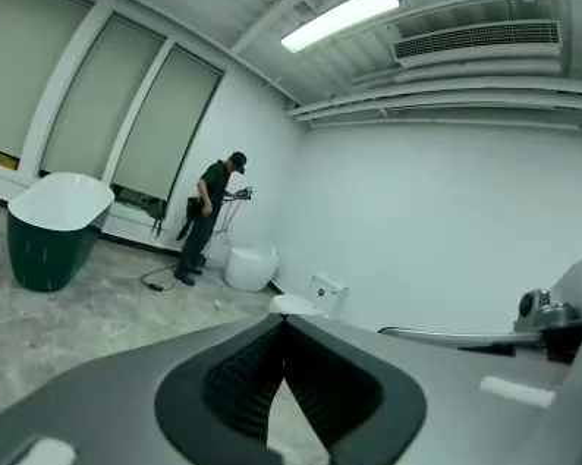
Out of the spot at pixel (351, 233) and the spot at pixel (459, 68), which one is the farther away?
The spot at pixel (351, 233)
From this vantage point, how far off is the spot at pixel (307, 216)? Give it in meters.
Approx. 2.87 m
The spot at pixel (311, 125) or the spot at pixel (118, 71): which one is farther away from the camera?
The spot at pixel (311, 125)
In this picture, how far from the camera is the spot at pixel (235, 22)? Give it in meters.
Approx. 1.76 m
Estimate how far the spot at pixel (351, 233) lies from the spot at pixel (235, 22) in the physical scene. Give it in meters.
Approx. 2.67 m
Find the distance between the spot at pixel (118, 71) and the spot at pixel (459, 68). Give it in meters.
Approx. 3.33 m
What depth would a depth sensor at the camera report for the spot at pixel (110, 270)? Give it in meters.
Approx. 1.66 m
